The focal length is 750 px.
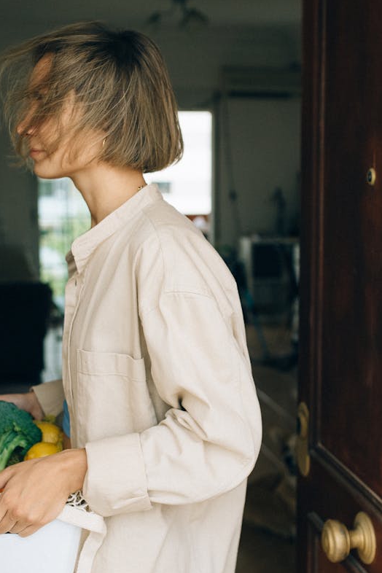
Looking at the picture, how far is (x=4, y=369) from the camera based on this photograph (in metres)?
5.64

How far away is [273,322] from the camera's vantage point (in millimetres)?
8461

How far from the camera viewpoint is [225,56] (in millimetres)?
8914

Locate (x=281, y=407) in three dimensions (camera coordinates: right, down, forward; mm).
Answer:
(588, 786, 4880)

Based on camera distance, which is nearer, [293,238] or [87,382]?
[87,382]

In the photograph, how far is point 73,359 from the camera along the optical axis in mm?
1112

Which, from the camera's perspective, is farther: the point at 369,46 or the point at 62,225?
the point at 62,225

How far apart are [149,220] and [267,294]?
25.9 ft

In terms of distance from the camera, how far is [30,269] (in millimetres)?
7088

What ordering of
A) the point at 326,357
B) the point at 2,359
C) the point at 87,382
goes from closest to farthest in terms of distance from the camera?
the point at 87,382 → the point at 326,357 → the point at 2,359

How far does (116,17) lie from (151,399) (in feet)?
23.8

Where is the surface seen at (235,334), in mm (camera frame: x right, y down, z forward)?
(66, 73, 1133)

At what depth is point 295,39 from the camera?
882 cm

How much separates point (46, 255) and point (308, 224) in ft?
25.2

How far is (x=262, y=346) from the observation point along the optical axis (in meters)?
6.78

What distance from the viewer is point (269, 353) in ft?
21.5

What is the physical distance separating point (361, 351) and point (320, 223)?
0.29 m

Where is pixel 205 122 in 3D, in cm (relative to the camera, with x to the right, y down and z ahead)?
(18, -199, 914)

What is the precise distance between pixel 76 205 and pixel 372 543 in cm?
809

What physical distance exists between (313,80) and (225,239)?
7.84m

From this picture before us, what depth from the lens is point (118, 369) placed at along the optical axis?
1.07m

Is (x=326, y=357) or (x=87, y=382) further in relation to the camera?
(x=326, y=357)

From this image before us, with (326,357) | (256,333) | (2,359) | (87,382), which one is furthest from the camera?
(256,333)
